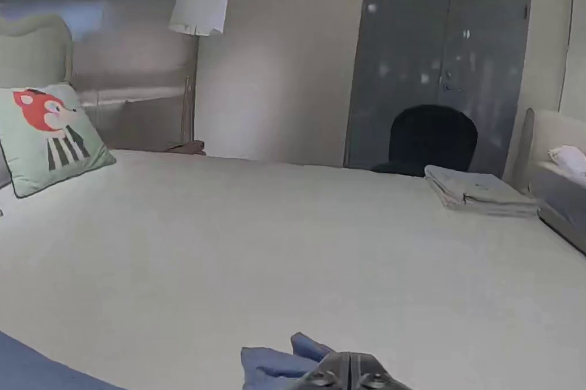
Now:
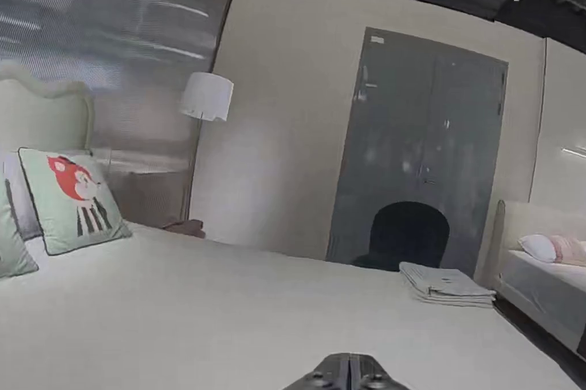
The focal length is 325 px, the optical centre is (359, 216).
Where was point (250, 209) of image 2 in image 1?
[258, 127]
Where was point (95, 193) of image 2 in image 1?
[69, 121]
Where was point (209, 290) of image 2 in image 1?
[192, 208]
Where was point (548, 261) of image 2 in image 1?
[581, 175]
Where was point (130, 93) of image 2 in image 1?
[114, 18]
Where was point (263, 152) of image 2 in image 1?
[268, 65]
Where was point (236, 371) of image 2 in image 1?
[205, 313]
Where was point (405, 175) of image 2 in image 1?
[424, 85]
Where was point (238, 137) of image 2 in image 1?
[239, 54]
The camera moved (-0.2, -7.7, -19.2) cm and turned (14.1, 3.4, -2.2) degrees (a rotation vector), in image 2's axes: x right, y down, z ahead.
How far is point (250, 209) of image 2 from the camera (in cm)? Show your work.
Same point in image 1: (258, 127)
Lens distortion: small
Corrected for the turn = (258, 127) rotated by (-14.1, -3.4, 2.2) degrees = (243, 204)
Parallax in x = 243 − 250 = -7 px, too small to triangulate
Estimated depth ≈ 286.9 cm
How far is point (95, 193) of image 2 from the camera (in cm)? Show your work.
Same point in image 1: (69, 121)
Lens distortion: too large to triangulate
Estimated depth ≈ 95.7 cm
